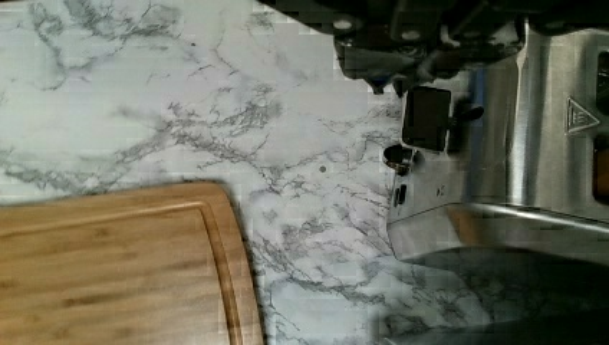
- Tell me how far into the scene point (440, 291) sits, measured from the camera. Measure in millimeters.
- It's roughly 396 mm from the lens.
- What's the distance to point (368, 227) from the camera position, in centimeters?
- Somewhere near 40.4 cm.
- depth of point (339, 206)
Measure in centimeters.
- About 40.7 cm from the camera.
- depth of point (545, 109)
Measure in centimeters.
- Its depth is about 23.2 cm.
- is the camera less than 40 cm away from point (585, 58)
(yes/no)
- Yes.
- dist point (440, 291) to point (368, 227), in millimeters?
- About 84 mm, straight-line.
